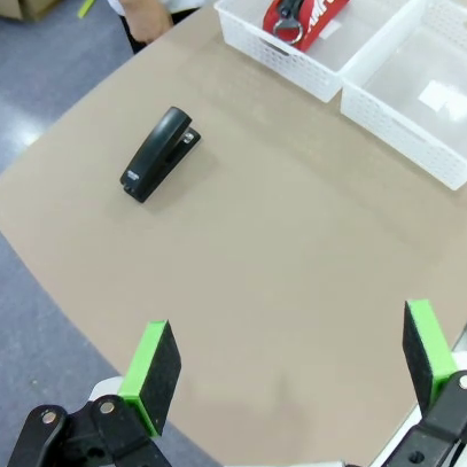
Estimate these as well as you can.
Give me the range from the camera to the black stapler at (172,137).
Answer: Close to 49 cm.
